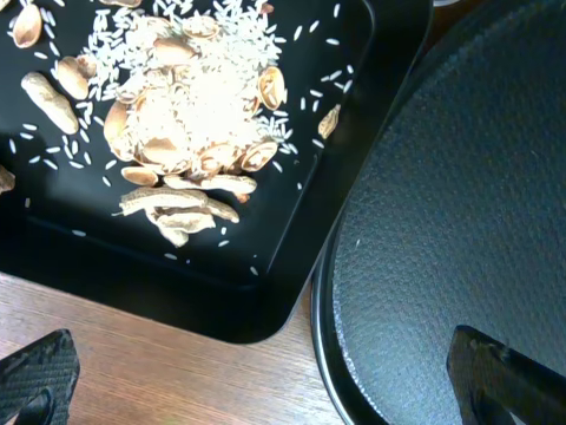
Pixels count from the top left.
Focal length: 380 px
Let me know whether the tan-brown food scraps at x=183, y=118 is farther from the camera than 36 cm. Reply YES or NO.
NO

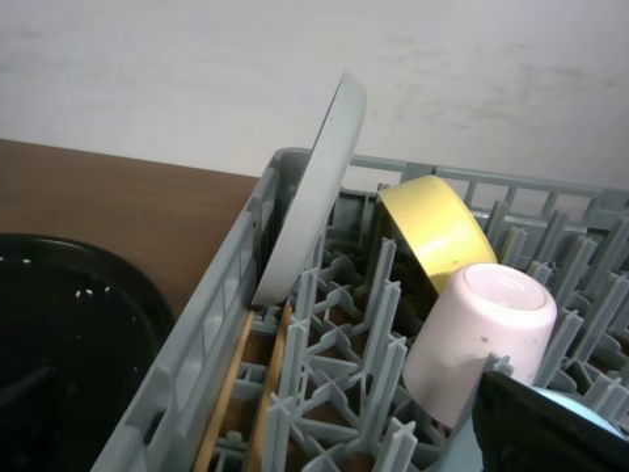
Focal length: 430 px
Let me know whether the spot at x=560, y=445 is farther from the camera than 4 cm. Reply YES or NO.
YES

